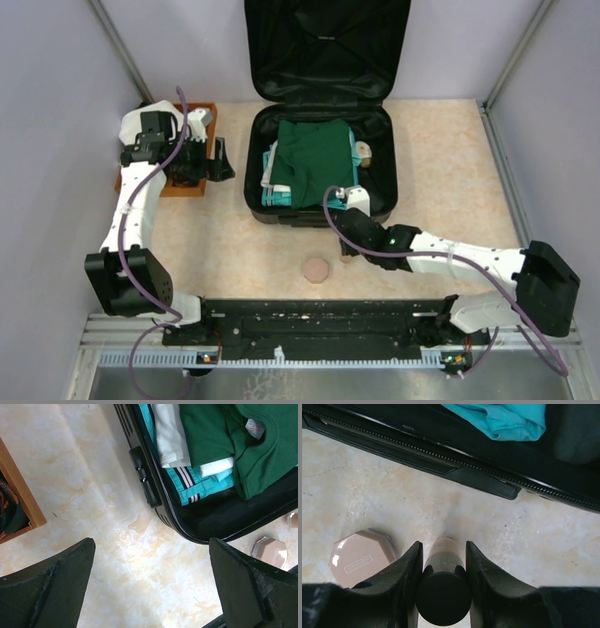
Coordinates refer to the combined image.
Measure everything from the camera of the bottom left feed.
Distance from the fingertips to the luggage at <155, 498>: 0.11 m.
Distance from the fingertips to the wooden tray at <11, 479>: 0.21 m.
